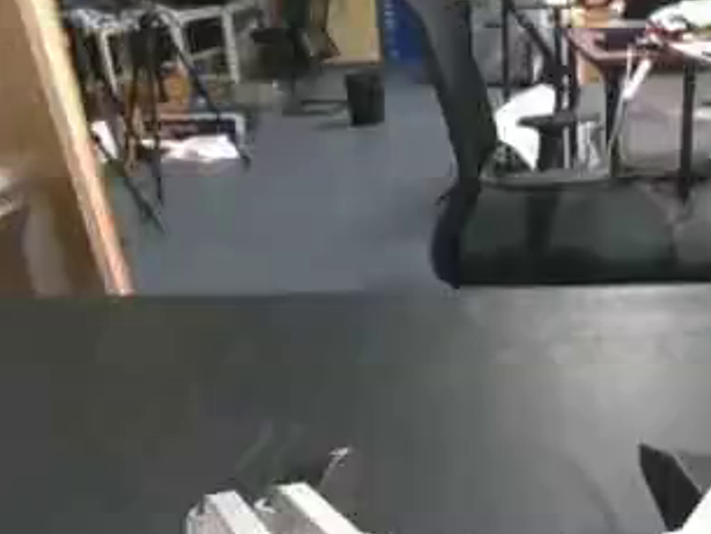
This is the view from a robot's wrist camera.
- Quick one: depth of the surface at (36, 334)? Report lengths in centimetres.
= 62.6
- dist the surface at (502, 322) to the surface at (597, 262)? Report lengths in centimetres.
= 113.6
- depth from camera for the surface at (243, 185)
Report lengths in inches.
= 165.1
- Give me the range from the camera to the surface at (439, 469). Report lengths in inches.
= 15.7
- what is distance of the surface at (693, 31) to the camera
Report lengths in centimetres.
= 204.0
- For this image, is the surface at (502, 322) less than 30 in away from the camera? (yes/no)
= Yes.
